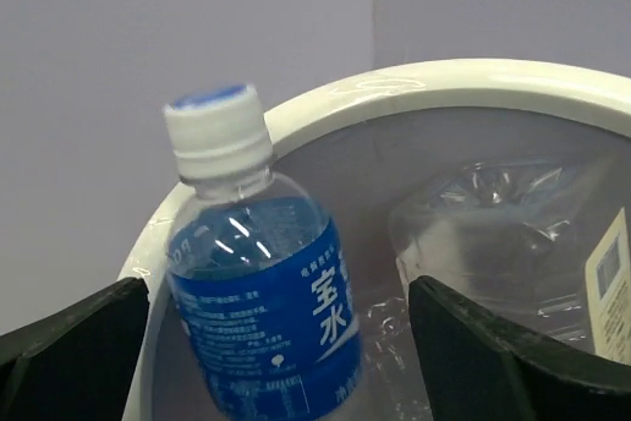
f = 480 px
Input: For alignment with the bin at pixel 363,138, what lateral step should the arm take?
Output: 38mm to the right, roughly.
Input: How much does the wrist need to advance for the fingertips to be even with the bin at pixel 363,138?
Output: Looks like 95mm.
